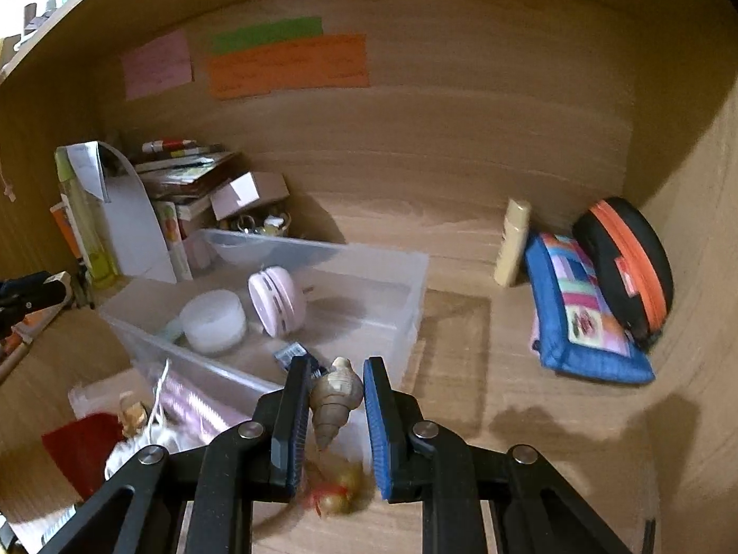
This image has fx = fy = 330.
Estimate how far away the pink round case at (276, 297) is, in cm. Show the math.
Physical span ~ 6.0 cm
Opposite edges: (263, 269), (292, 332)
Span in the image = sqrt((292 - 263)**2 + (332 - 269)**2) = 69 px
Distance from the camera = focal length * physical span / span in the image = 330 * 6.0 / 69 = 28.7 cm
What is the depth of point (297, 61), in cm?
30.9
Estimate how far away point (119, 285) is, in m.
0.410
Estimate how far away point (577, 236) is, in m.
0.278
